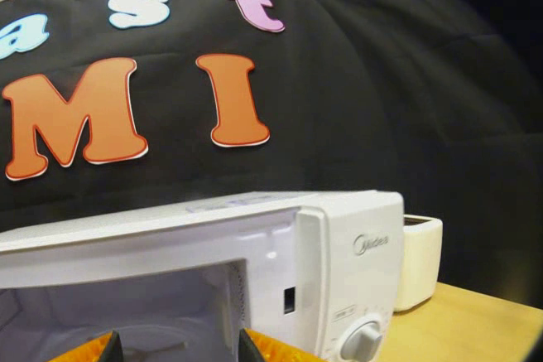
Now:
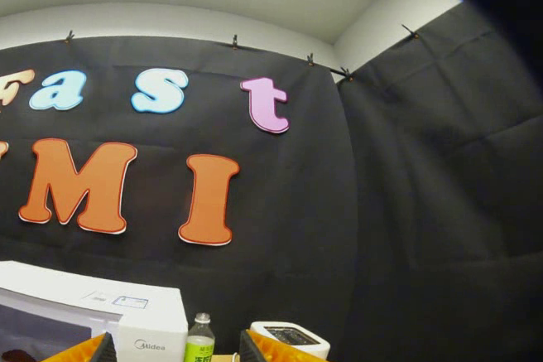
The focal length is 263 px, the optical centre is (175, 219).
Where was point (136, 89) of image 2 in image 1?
[111, 11]
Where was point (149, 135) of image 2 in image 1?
[142, 46]
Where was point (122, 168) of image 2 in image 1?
[124, 82]
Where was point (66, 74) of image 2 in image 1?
[21, 21]
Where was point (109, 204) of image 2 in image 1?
[119, 124]
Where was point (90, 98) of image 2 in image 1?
[59, 31]
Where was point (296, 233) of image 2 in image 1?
[330, 126]
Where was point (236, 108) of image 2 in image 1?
[227, 13]
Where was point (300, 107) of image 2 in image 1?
[288, 12]
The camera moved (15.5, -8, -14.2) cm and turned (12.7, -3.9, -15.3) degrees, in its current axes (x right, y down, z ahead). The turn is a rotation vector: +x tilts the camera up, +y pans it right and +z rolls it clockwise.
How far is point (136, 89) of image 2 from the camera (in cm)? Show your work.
In image 1: (111, 11)
Lens distortion: too large to triangulate
Depth: about 80.8 cm
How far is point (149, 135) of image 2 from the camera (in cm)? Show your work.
In image 1: (142, 46)
Lens distortion: too large to triangulate
Depth: about 78.2 cm
